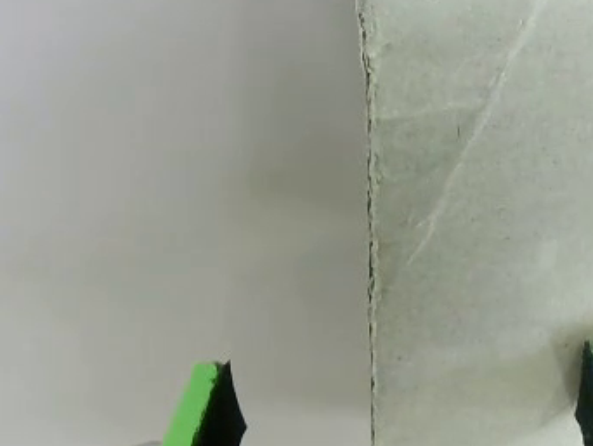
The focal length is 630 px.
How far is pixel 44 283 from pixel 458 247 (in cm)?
25.3

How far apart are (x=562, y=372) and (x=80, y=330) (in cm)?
25.7

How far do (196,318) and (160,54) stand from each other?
0.128m

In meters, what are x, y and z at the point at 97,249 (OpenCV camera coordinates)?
(-0.098, 0.014, 0.300)

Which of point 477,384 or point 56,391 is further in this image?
point 56,391

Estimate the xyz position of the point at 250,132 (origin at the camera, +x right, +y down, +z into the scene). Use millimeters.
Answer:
(-20, -38, 265)

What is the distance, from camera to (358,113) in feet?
0.837

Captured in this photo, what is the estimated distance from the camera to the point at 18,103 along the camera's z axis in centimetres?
27.6

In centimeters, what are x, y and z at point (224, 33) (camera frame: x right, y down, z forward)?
(-3.1, -7.7, 25.0)

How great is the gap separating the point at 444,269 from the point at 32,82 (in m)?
0.224

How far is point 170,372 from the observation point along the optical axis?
323 millimetres

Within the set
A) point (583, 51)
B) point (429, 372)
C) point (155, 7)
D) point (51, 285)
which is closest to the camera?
point (583, 51)

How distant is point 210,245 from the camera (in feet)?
0.949

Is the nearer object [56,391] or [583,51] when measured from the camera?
[583,51]

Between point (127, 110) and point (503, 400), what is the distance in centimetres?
20.1

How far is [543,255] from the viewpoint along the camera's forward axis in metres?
0.127

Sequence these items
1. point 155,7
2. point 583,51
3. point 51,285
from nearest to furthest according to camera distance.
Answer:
point 583,51, point 155,7, point 51,285

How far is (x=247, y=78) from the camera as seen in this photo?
25.6 cm

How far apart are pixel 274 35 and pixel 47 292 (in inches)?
7.10

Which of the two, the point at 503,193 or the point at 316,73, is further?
the point at 316,73

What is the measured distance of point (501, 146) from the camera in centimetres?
11.8

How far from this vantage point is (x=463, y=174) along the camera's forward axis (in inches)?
4.71

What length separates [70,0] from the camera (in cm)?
25.4
